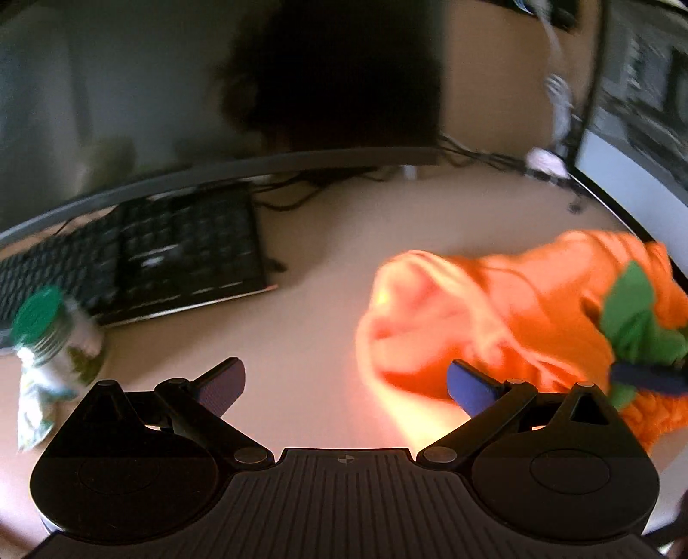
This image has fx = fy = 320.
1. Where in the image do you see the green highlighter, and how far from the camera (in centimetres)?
This photo doesn't show any green highlighter.
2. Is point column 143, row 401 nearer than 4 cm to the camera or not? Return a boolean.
false
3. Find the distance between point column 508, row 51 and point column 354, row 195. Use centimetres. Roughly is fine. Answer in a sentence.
Measured in 3D, the distance from point column 508, row 51 to point column 354, row 195 is 37 cm.
